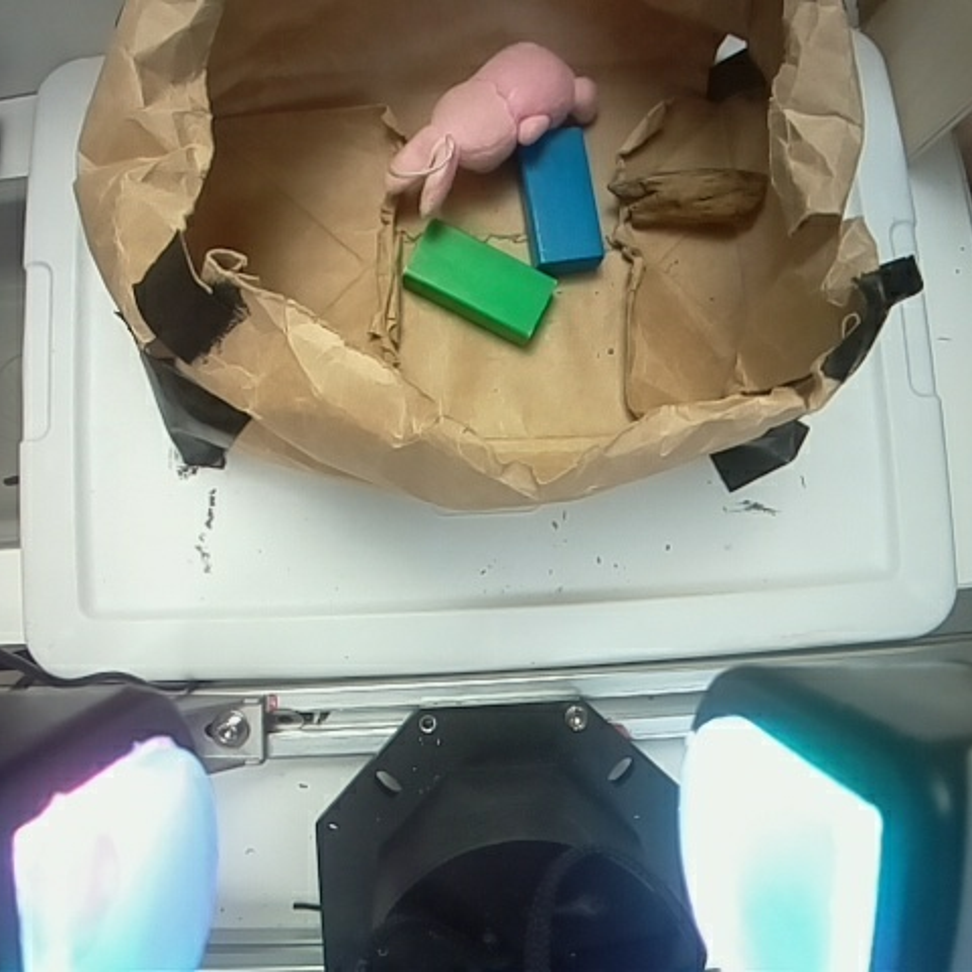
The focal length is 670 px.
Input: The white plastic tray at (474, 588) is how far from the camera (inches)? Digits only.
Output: 11.3
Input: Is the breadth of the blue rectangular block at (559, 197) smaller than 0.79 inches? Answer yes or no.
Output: no
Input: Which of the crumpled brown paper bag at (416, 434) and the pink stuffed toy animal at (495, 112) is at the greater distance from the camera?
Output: pink stuffed toy animal
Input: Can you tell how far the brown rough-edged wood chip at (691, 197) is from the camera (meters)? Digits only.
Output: 0.277
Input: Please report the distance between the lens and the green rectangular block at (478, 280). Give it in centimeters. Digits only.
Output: 28.4
